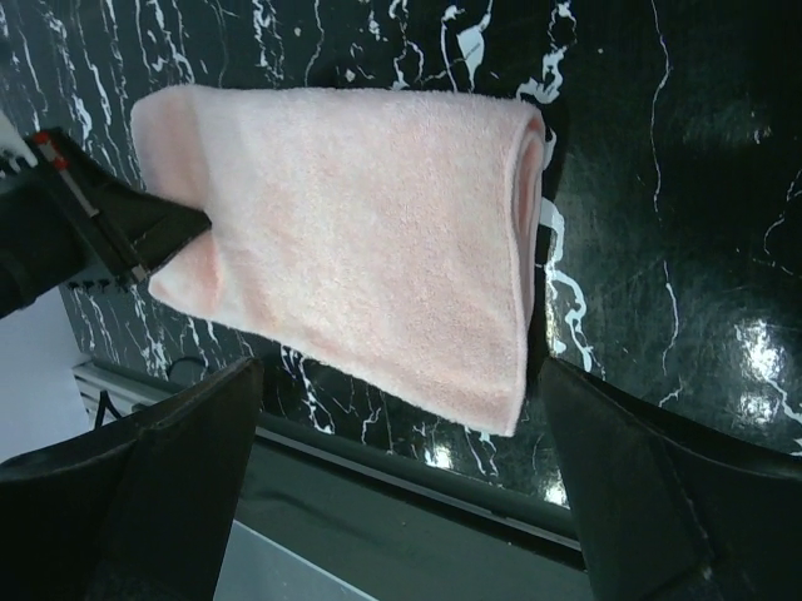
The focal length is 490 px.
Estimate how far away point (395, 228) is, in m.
0.28
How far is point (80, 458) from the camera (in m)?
0.07
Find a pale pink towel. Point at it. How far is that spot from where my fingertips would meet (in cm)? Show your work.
Where the fingertips would meet: at (400, 370), depth ≈ 14.9 cm
Pale pink towel: at (369, 244), depth ≈ 29.1 cm
Ahead = object depth − fingertip depth = 29.1 − 14.9 = 14.2 cm
Right of the fingertips ≈ -2.0 cm
Down from the fingertips ≈ -5.6 cm
Straight-line distance = √(ahead² + right² + down²) = √(14.2² + (-2.0)² + (-5.6)²) = 15.4 cm
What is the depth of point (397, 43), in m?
0.26
